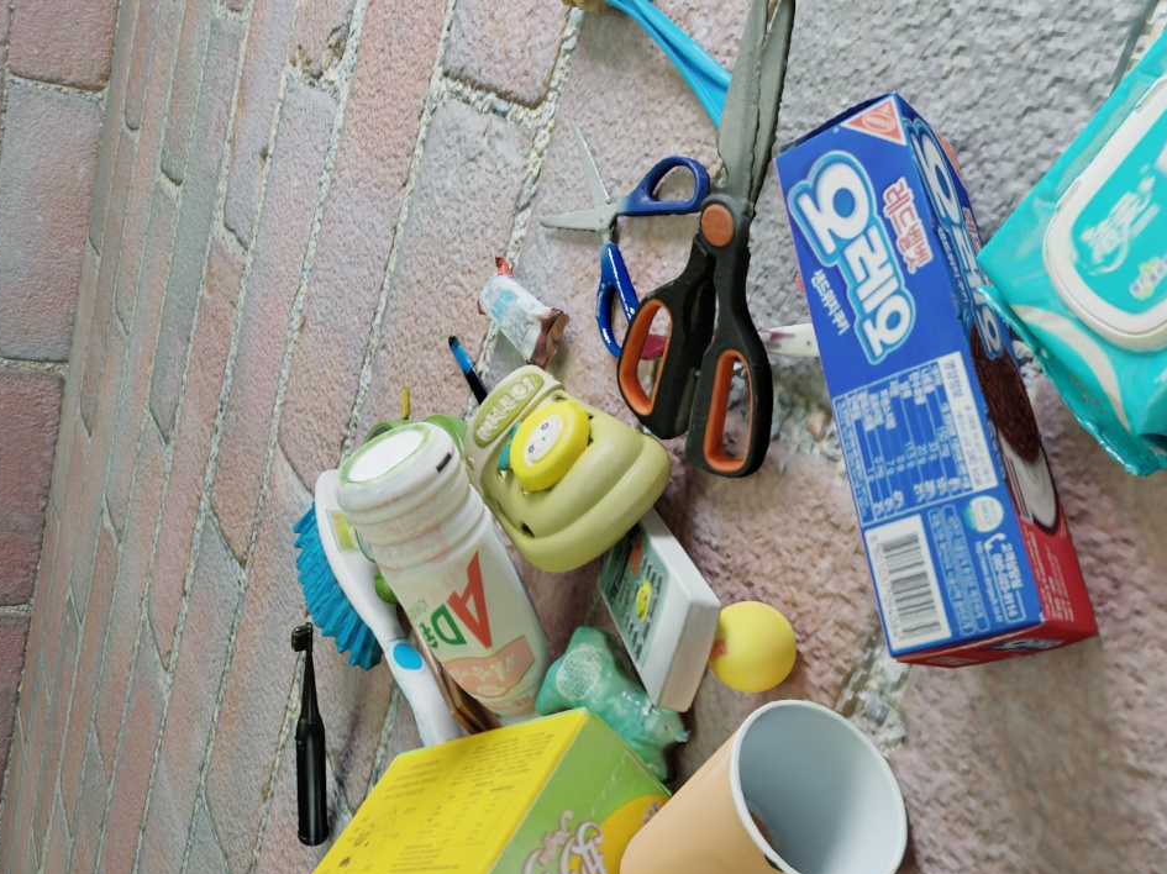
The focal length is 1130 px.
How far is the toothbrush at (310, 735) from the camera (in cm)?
92.4
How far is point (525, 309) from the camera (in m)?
0.714
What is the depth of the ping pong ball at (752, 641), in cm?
50.6
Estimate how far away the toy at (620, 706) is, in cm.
58.7
